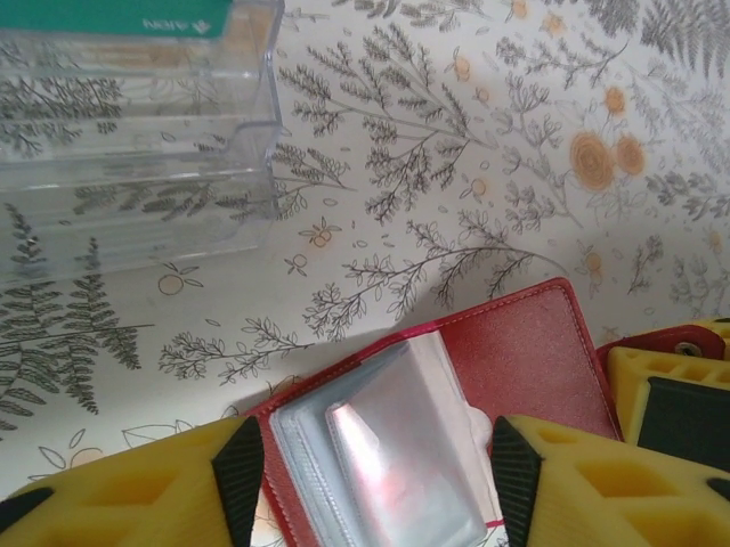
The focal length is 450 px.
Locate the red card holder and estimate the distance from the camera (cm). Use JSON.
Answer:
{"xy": [502, 353], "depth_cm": 19.4}

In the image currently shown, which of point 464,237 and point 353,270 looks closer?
point 353,270

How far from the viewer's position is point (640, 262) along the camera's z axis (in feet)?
0.954

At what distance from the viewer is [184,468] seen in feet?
0.229

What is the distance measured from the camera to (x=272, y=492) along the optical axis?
0.564 feet

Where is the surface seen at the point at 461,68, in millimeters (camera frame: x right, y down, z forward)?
(51, -113, 244)

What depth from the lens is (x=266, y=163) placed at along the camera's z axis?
0.624 feet

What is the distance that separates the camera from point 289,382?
0.602 ft

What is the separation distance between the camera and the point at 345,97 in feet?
0.691

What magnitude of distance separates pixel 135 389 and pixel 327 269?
3.46 inches

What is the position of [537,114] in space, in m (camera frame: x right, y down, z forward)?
(0.102, -0.096, 0.266)

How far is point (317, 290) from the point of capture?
19.3cm

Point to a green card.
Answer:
(114, 13)

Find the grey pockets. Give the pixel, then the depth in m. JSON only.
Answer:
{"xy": [388, 457], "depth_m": 0.169}

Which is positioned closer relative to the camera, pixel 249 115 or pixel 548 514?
pixel 548 514

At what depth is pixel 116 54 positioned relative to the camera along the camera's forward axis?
16.9cm

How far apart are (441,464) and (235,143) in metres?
0.158

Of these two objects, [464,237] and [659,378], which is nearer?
[659,378]

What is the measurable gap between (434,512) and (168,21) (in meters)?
0.195

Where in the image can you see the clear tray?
[138,148]
